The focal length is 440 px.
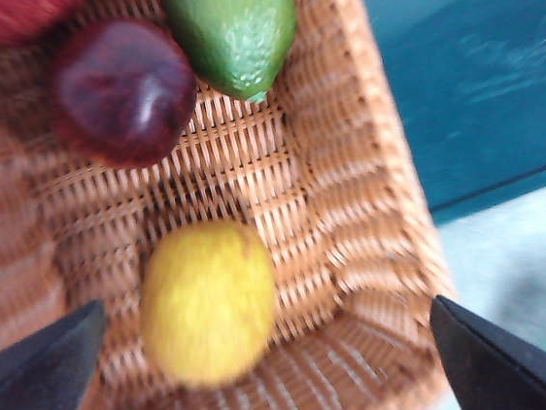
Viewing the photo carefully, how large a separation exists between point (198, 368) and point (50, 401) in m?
0.088

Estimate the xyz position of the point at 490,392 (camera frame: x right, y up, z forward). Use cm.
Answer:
(4.6, -4.0, 9.5)

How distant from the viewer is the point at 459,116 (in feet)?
0.895

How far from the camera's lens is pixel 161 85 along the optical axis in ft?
0.555

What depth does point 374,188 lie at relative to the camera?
0.203 m

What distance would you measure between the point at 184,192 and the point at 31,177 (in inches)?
2.77

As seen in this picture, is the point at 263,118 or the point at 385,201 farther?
the point at 263,118

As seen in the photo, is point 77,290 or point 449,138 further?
point 449,138

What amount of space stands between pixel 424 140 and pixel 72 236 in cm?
20.3

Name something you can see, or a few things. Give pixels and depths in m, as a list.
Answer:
- yellowish fruit [207,301]: 0.177 m
- dark purple fruit [124,89]: 0.163 m
- red apple [10,0]: 0.160 m
- green avocado [231,24]: 0.182 m

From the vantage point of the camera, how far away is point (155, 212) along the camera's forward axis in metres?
0.223

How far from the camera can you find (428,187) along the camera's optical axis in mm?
267

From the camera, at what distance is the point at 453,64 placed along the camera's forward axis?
273mm

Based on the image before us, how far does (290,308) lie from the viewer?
0.239m

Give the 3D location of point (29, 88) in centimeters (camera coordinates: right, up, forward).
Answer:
(-11.5, 5.5, 20.9)

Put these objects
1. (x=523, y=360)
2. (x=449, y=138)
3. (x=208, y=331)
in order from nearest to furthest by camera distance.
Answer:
(x=523, y=360), (x=208, y=331), (x=449, y=138)

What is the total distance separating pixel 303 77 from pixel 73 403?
169 mm

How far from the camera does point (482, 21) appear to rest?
0.278m
